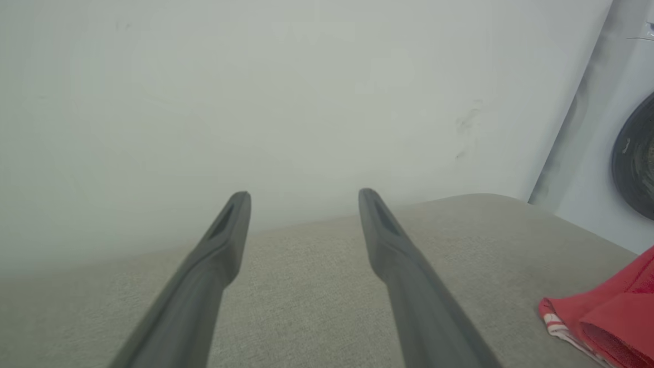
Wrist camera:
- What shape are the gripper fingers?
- They are long and narrow, tapering to rounded tips.
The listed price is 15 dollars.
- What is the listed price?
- The listed price is 15 dollars.
- What's the camera depth reading for the point at (x=369, y=104)? No need to be exact.
- 56cm
- Compute the depth of the point at (x=335, y=64) in camera coordinates. No need to be exact.
- 50cm
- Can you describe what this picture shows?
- Two dark gripper fingers point toward a grey-beige surface in front of a pale wall, with red cloth and part of a dark round object at the right.
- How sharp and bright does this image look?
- Slightly hazy and softly lit
- What's the distance from my viewpoint to the pale wall at (x=242, y=97)? No need to be exact.
- 44cm
